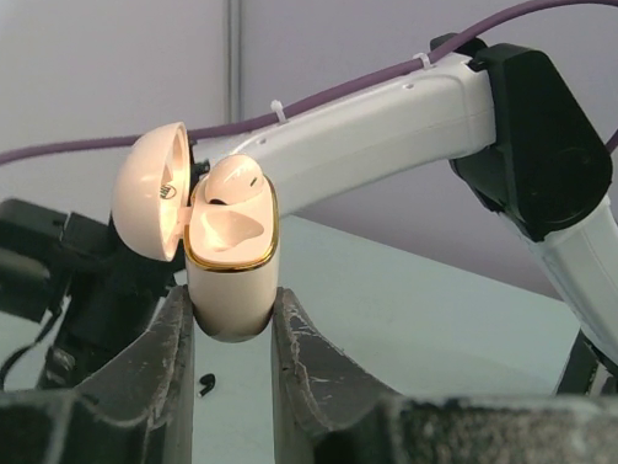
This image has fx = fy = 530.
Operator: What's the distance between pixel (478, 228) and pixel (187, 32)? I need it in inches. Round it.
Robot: Roughly 24in in a straight line.
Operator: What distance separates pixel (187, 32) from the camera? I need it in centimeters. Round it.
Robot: Close to 93cm.
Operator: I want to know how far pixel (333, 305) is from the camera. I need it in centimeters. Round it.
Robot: 75cm or so.
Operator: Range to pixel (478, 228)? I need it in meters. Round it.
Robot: Approximately 0.91m.
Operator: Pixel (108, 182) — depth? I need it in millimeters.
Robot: 875mm from the camera.
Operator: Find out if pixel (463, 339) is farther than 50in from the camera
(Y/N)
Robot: N
